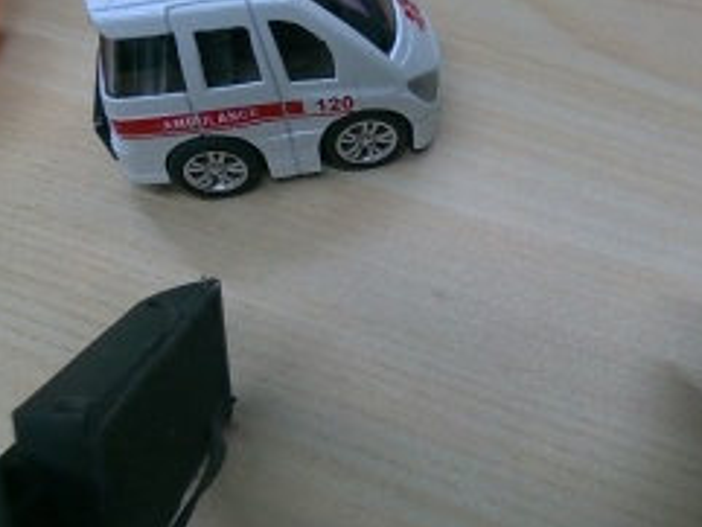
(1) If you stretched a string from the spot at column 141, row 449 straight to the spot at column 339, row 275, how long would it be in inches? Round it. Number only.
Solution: 2
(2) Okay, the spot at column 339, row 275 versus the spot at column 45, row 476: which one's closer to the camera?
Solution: spot at column 45, row 476
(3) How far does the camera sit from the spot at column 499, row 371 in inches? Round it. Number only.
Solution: 4
